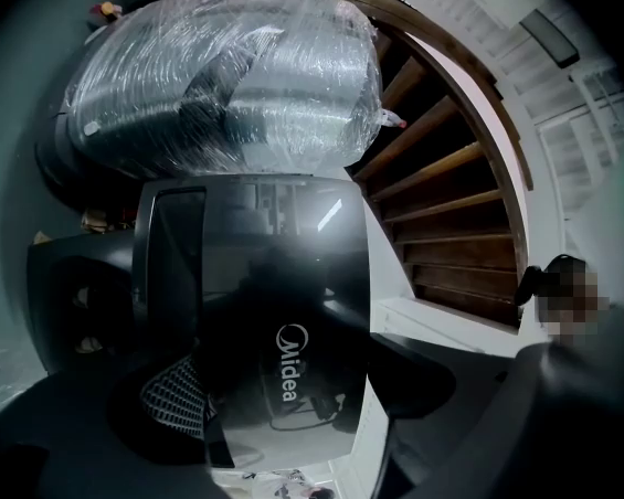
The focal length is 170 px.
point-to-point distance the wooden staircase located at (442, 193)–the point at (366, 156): 29.1 inches.
